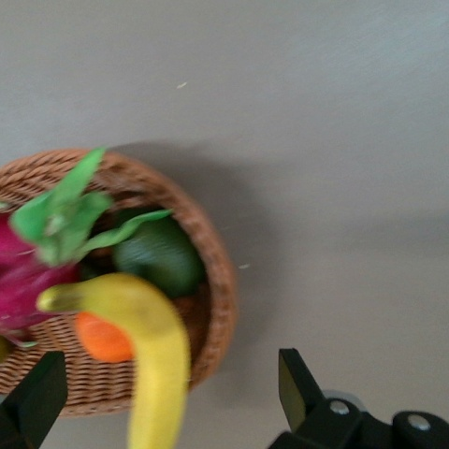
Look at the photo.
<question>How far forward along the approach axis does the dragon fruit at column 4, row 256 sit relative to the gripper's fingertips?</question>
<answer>Depth-wise, along the approach, the dragon fruit at column 4, row 256 lies in front of the fingers by 10.4 centimeters.</answer>
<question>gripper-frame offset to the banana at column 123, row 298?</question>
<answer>In the end effector's own frame, reaching the banana at column 123, row 298 takes a move of 3.7 centimeters left, 0.3 centimeters up and 7.7 centimeters forward.</answer>
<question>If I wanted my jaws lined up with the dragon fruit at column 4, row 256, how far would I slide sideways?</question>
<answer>The side-to-side move that centers the gripper on the dragon fruit at column 4, row 256 is 12.9 centimeters left.</answer>
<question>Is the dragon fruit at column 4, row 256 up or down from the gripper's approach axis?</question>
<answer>To aim directly at the dragon fruit at column 4, row 256, the end effector must shift, in its own frame, up.</answer>
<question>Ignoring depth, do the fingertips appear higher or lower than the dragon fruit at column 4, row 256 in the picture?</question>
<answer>The fingertips are lower in the picture.</answer>
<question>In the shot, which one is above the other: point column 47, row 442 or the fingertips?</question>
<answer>In the shot, the fingertips are above point column 47, row 442.</answer>
